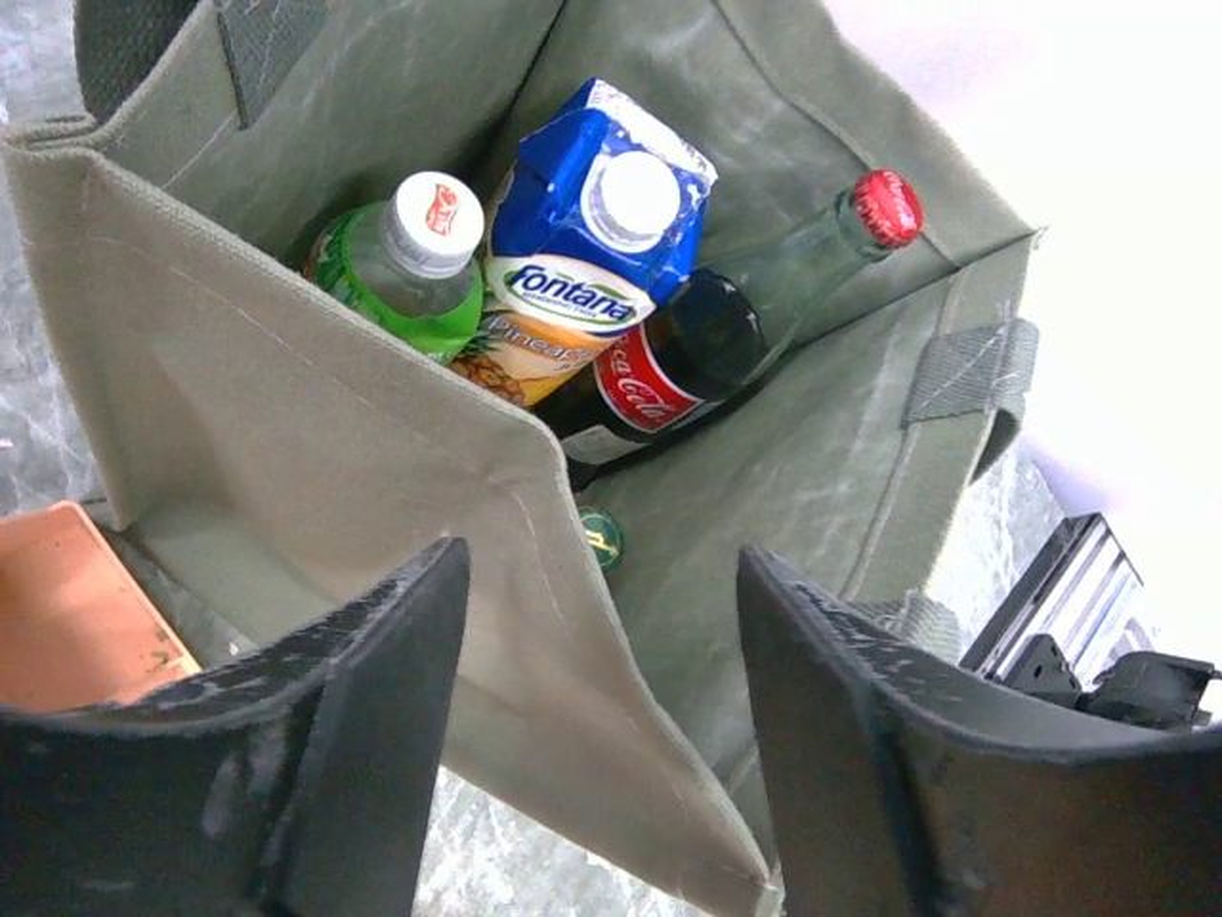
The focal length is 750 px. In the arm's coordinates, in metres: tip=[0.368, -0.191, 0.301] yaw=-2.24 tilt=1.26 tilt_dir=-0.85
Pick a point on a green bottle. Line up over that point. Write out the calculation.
Green bottle: at (405, 264)
Spot straight below the gripper: (584, 569)
Gap right in the picture: about -0.032 m
Gap up in the picture: about 0.108 m
Picture right, in the arm's axes = (cos(yaw), sin(yaw)) = (cos(-2.24), sin(-2.24)) = (-0.620, -0.784)
Picture up, in the arm's axes = (-sin(yaw), cos(yaw)) = (0.784, -0.620)
Move = gap right * picture right + gap up * picture up = -0.032 * (-0.620, -0.784) + 0.108 * (0.784, -0.620) = (0.105, -0.042) m
New position = tip + move = (0.368, -0.191) + (0.105, -0.042) = (0.473, -0.233) m
Distance to move = sqrt(0.105^2 + (-0.042)^2) = 0.113 m
Lined up before the move (within 0.02 m)? 0.113 >= 0.02, so no
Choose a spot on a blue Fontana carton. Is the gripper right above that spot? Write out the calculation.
Blue Fontana carton: at (581, 232)
Spot straight below the gripper: (584, 569)
Gap right in the picture: about 0.024 m
Gap up in the picture: about 0.132 m
Picture right, in the arm's axes = (cos(yaw), sin(yaw)) = (cos(-2.24), sin(-2.24)) = (-0.620, -0.784)
Picture up, in the arm's axes = (-sin(yaw), cos(yaw)) = (0.784, -0.620)
Move = gap right * picture right + gap up * picture up = 0.024 * (-0.620, -0.784) + 0.132 * (0.784, -0.620) = (0.089, -0.101) m
New position = tip + move = (0.368, -0.191) + (0.089, -0.101) = (0.457, -0.292) m
Distance to move = sqrt(0.089^2 + (-0.101)^2) = 0.135 m
Lined up (within 0.02 m)? 0.135 >= 0.02, so no
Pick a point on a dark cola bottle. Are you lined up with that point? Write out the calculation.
Dark cola bottle: at (718, 325)
Spot straight below the gripper: (584, 569)
Gap right in the picture: about 0.101 m
Gap up in the picture: about 0.130 m
Picture right, in the arm's axes = (cos(yaw), sin(yaw)) = (cos(-2.24), sin(-2.24)) = (-0.620, -0.784)
Picture up, in the arm's axes = (-sin(yaw), cos(yaw)) = (0.784, -0.620)
Move = gap right * picture right + gap up * picture up = 0.101 * (-0.620, -0.784) + 0.130 * (0.784, -0.620) = (0.039, -0.160) m
New position = tip + move = (0.368, -0.191) + (0.039, -0.160) = (0.407, -0.351) m
Distance to move = sqrt(0.039^2 + (-0.160)^2) = 0.165 m
Lined up (within 0.02 m)? 0.165 >= 0.02, so no
